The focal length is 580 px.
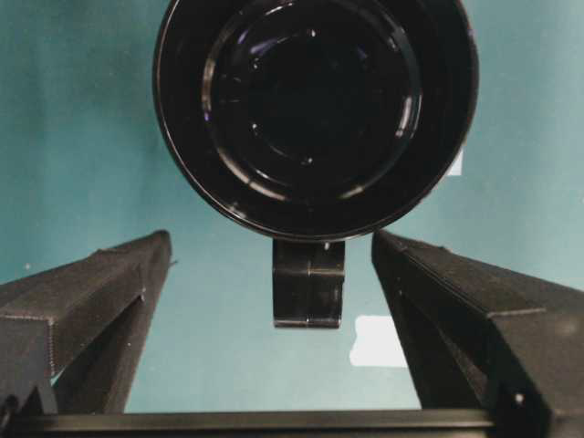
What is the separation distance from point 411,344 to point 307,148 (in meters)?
0.078

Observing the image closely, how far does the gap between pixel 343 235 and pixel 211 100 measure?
0.063m

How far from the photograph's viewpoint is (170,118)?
5.48 inches

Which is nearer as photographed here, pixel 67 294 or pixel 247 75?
pixel 67 294

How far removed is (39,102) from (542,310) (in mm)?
174

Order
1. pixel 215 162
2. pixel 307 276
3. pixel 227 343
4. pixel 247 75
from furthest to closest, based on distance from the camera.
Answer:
pixel 227 343 > pixel 247 75 > pixel 215 162 > pixel 307 276

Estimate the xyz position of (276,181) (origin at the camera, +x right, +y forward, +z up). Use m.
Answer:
(-0.002, 0.184, 0.011)

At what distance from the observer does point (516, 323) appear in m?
0.086

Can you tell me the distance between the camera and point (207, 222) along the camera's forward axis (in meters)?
0.203

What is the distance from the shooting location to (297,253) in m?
0.140

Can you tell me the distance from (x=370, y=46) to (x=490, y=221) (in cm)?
7.3

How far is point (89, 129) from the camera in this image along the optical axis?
0.200 meters

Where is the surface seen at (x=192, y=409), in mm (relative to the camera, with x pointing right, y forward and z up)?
(-32, 212, -71)

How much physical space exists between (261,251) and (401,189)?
2.74 inches

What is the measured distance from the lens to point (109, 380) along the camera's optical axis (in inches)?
4.78

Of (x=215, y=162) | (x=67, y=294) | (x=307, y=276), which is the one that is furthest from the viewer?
(x=215, y=162)

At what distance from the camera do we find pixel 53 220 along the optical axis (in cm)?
20.5

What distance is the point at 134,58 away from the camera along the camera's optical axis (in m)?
0.196

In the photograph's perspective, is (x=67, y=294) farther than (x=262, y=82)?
No

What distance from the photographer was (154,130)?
200 mm

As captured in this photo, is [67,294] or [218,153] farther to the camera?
[218,153]

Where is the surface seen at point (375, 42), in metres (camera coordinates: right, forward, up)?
(0.029, 0.178, 0.053)

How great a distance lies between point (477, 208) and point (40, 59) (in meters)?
0.158
